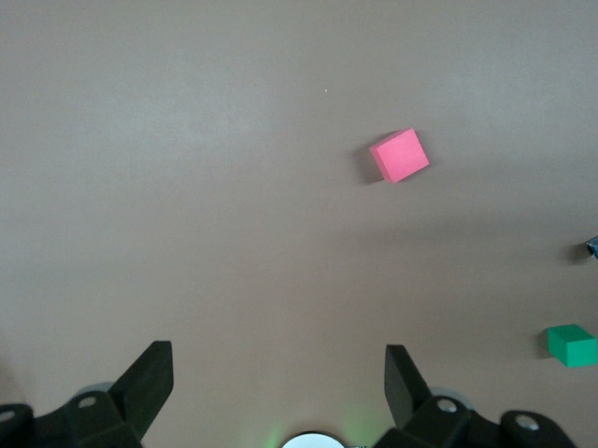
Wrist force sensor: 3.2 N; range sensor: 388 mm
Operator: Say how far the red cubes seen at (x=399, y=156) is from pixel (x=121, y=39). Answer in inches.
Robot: 18.2 inches
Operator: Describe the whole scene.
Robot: The camera looks at a smooth, mostly empty greyish surface with a pink block in the upper right and a green block near the lower right edge. A small dark bluish object is partly cut off at the right edge. Two black gripper fingers reach in from the bottom, with a round white shape and a faint green glow between them.
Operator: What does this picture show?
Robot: It shows a plain grey-beige surface with a pink block, a green block and a small dark bluish object on it, with the black fingers of a gripper at the bottom.
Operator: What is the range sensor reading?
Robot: 388 mm
